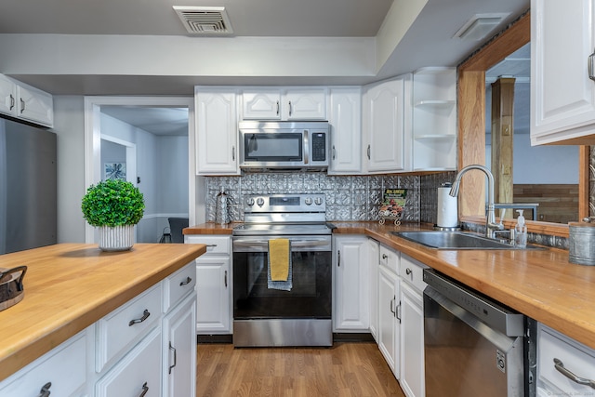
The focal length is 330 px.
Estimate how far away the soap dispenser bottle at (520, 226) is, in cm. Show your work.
Edge pixels: (521, 209), (520, 247)
Physical size ~ 17.2 cm
Apparent size = sqrt((521 - 520)**2 + (247 - 209)**2) = 38 px
Distance = focal length * physical size / apparent size = 330 * 17.2 / 38 = 149.4 cm
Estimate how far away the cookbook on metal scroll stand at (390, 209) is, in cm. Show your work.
Edge pixels: (396, 188), (396, 225)
Physical size ~ 32.8 cm
Apparent size = 225 - 188 = 37 px
Distance = focal length * physical size / apparent size = 330 * 32.8 / 37 = 292.5 cm
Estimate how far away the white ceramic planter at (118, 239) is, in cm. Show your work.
Edge pixels: (97, 239), (134, 237)
Physical size ~ 15.2 cm
Apparent size = sqrt((134 - 97)**2 + (239 - 237)**2) = 37 px
Distance = focal length * physical size / apparent size = 330 * 15.2 / 37 = 135.6 cm
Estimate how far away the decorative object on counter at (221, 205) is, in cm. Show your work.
Edge pixels: (220, 186), (223, 225)
Physical size ~ 34.4 cm
Apparent size = sqrt((223 - 220)**2 + (225 - 186)**2) = 39 px
Distance = focal length * physical size / apparent size = 330 * 34.4 / 39 = 291.1 cm
